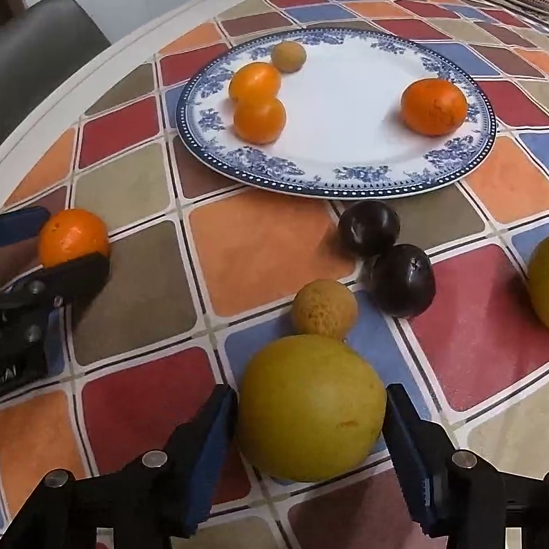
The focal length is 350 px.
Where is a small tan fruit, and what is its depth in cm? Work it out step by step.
Pixel: (324, 308)
Endpoints: (293, 302), (357, 314)
Span in pixels = √((357 − 293)² + (314 − 302)²) = 65 px
Actual span ≈ 2.4 cm
Depth = focal length × actual span ÷ span in pixels = 350 × 2.4 ÷ 65 = 12.9 cm
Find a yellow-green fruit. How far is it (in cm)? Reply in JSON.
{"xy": [311, 410], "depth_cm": 9.2}
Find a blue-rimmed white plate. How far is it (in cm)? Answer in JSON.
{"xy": [346, 144], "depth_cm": 19.2}
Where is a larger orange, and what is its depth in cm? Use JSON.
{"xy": [434, 106], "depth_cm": 17.1}
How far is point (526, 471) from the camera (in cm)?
11.7
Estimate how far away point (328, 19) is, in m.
0.295
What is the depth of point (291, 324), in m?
0.150
